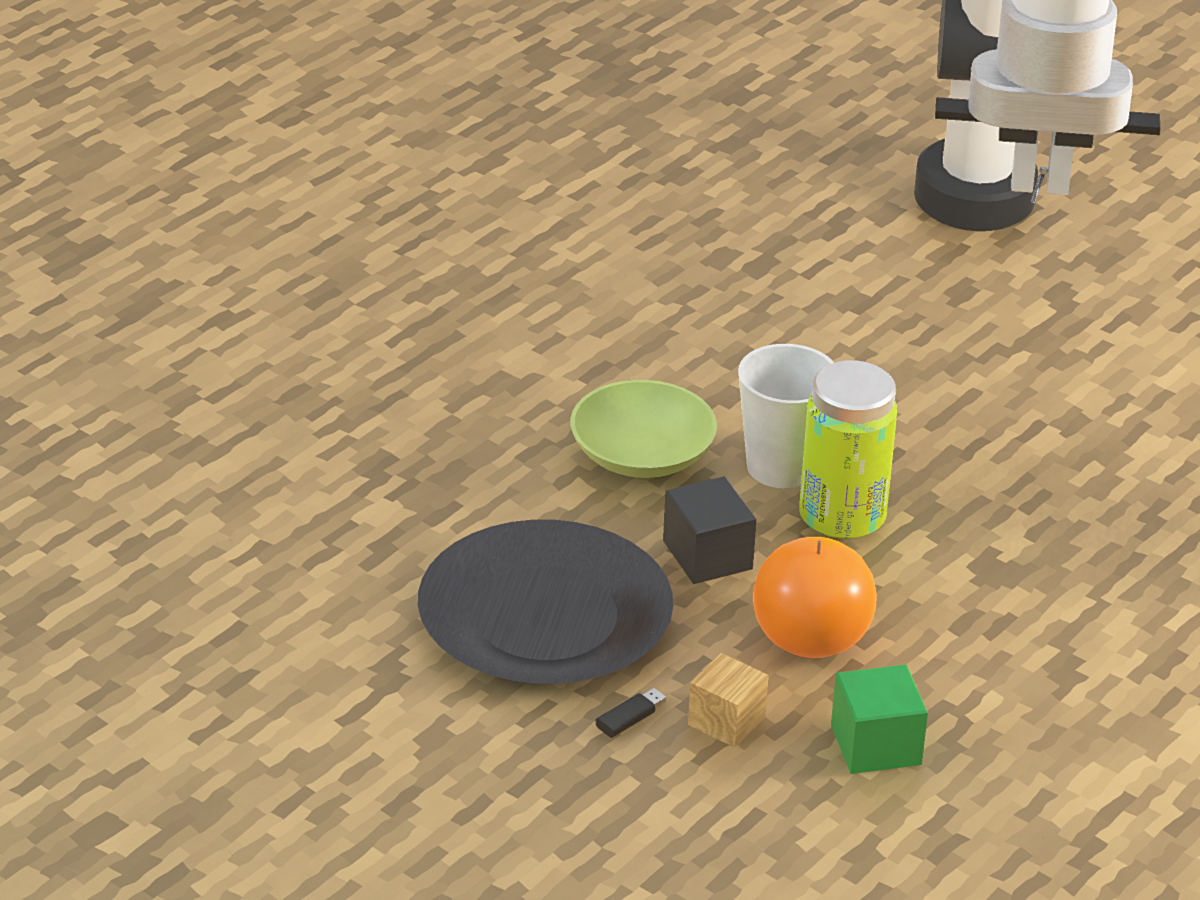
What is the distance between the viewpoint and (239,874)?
206.0 cm

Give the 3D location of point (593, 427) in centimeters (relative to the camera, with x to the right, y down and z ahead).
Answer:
(-0.5, -1.6, 241.8)

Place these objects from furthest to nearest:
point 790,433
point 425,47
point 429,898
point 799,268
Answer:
1. point 425,47
2. point 799,268
3. point 790,433
4. point 429,898

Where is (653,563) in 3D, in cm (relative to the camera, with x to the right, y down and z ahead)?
(3.7, 7.8, 228.7)

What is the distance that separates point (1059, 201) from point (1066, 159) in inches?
27.00

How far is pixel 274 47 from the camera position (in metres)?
2.854

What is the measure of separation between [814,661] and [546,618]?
18.3 centimetres

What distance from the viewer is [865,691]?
2140 millimetres

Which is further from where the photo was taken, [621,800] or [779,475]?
[779,475]

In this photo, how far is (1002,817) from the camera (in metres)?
2.120

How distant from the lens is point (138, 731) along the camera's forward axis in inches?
85.09

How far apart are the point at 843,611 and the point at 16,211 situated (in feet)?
2.698

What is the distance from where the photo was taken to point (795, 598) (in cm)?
219.1

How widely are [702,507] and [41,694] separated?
46.5cm

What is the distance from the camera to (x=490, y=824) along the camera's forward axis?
2102 mm

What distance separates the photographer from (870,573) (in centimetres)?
222.2

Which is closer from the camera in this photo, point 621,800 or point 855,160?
point 621,800
